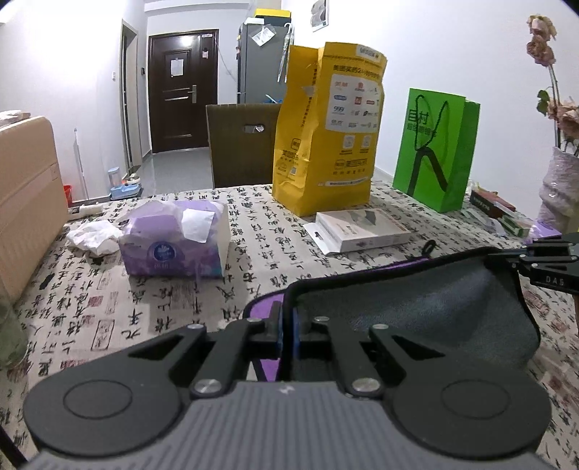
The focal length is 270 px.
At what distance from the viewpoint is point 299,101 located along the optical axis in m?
0.424

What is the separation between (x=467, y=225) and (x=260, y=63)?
2750mm

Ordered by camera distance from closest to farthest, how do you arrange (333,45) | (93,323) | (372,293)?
(372,293), (93,323), (333,45)

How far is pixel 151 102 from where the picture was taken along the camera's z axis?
11.631 ft

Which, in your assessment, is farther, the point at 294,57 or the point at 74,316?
the point at 294,57

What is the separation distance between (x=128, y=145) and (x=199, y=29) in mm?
2239

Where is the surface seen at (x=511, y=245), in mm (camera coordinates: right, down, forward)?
(471, 9, 425)

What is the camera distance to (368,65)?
0.347 metres

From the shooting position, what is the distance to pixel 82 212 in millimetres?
442

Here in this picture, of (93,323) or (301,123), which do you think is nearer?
(93,323)

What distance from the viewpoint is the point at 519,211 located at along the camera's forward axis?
63.2cm

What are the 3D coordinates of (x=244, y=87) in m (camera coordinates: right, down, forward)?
(-0.465, -1.639, 2.531)

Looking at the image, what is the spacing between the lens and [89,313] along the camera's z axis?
0.808 feet

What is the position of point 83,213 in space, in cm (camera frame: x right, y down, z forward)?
(-42.5, -5.9, 44.4)

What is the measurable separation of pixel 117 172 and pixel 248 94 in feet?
5.203

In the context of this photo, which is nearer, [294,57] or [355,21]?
[294,57]

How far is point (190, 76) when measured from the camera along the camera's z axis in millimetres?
3524

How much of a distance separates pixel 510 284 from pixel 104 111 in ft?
9.919

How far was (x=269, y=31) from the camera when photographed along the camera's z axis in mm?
2230

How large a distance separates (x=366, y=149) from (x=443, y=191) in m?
0.221

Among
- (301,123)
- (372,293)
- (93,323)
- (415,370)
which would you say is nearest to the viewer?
(415,370)

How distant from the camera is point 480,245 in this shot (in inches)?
16.52

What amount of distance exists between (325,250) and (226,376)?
329 millimetres
